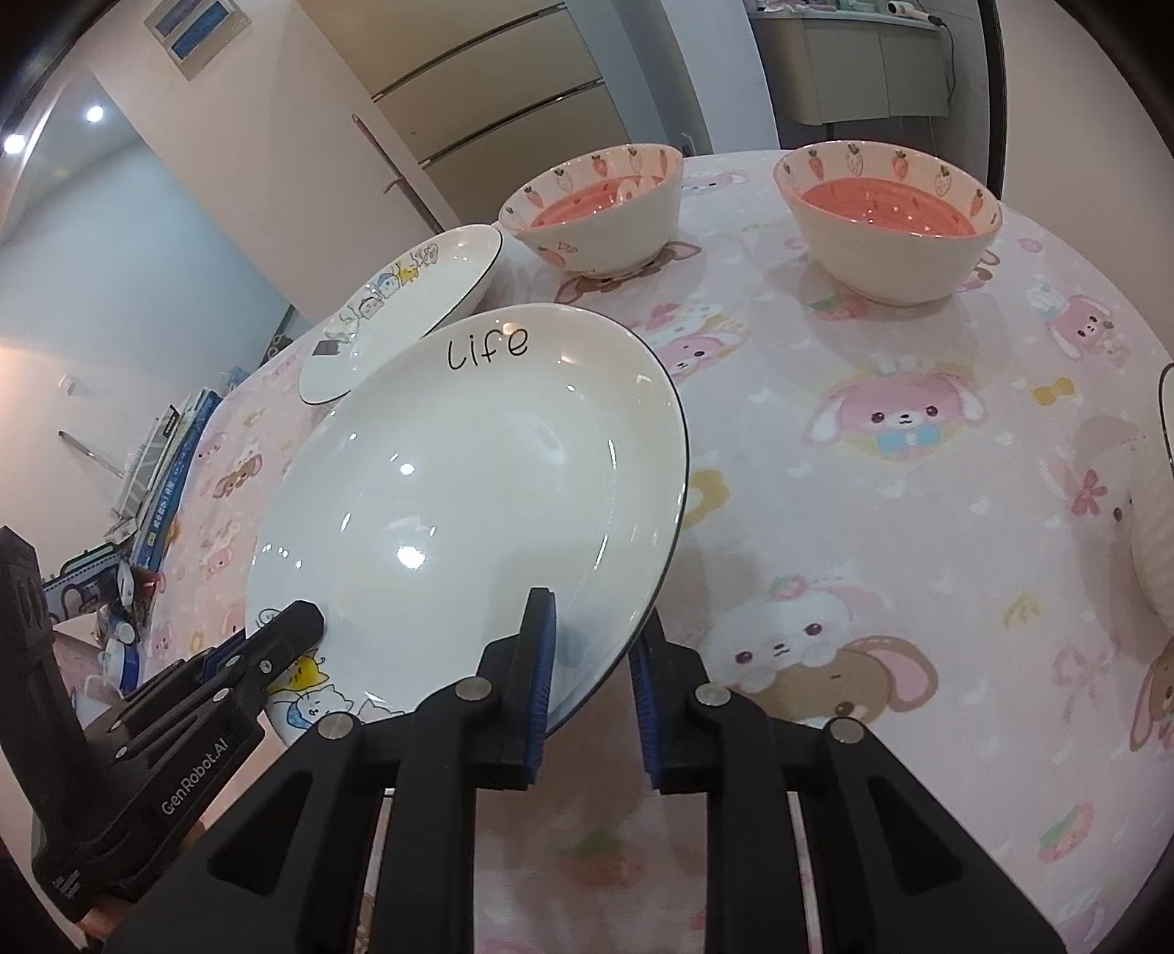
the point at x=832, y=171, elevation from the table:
4.4 centimetres.
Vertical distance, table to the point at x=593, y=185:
3.7 centimetres.
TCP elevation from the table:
3.3 centimetres.
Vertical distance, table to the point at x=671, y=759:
7.5 centimetres.
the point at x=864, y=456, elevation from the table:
0.0 centimetres.
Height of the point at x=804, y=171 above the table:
4.9 centimetres.
